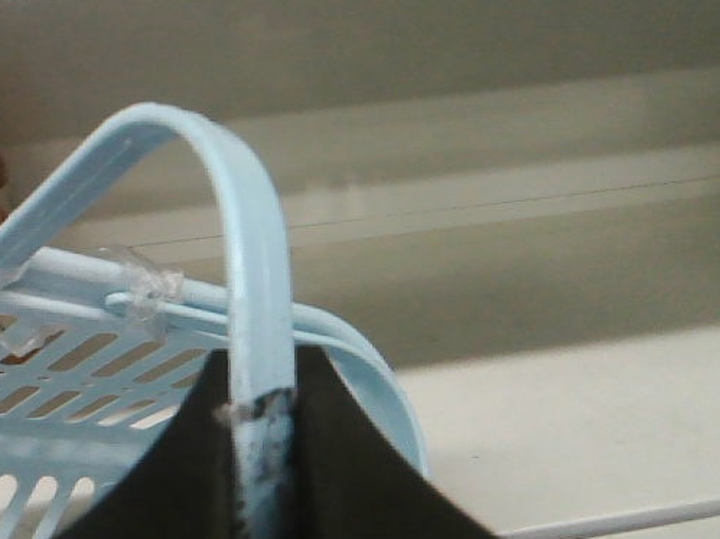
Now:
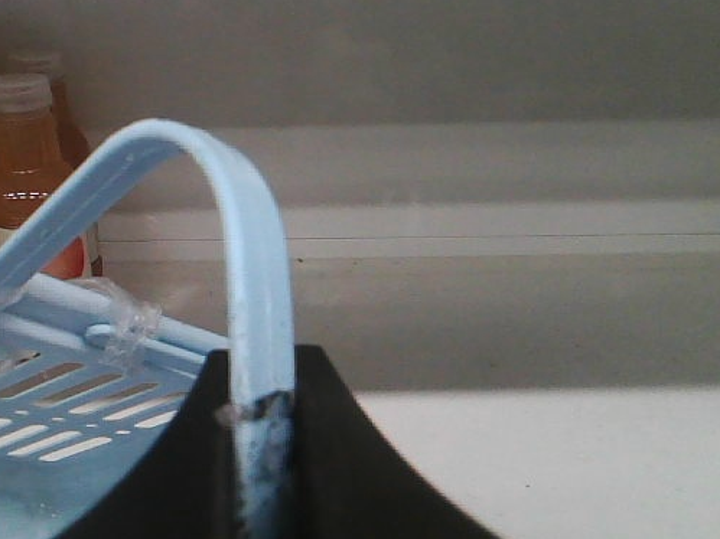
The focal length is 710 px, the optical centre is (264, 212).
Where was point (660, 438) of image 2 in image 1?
[597, 394]
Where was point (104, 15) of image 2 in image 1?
[6, 24]
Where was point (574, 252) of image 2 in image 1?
[504, 220]
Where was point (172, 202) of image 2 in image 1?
[101, 210]
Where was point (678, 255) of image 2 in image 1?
[603, 212]
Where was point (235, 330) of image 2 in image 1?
moved
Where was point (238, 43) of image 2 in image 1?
[151, 43]
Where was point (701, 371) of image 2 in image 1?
[632, 323]
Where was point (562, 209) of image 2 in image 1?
[488, 179]
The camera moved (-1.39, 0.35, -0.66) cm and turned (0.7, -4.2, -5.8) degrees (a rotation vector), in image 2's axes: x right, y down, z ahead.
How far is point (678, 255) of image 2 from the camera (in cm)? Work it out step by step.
Match in image 1: (603, 212)
Lens distortion: small
Corrected for the turn = (603, 212) rotated by (-0.7, 4.2, 5.8) degrees = (667, 259)
Shift in x = 667 - 678 = -11 px
Pixels from centre = 667 - 264 = 403 px
Depth = (focal length · move right - pixels from centre · move ahead) / shift = (710 · (-1.39) - 403 · (-0.66)) / (-11) = (-986.9 - (-265.98)) / (-11) = -720.92 / (-11) = 65.5 cm
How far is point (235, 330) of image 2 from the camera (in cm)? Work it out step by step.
Match in image 1: it moved, so can't triangulate
Depth ≈ 9.1 cm
